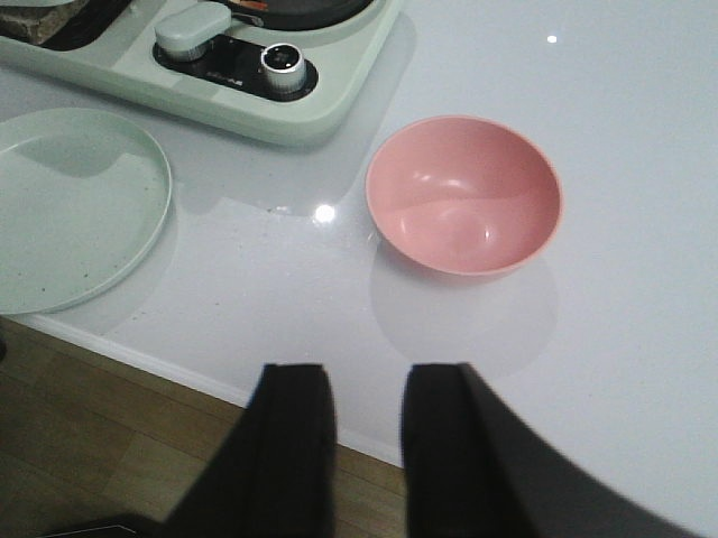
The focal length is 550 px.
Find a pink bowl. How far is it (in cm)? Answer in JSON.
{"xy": [465, 196], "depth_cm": 42.1}
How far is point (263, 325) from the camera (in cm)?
39.0
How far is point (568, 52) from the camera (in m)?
0.540
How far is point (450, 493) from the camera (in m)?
0.079
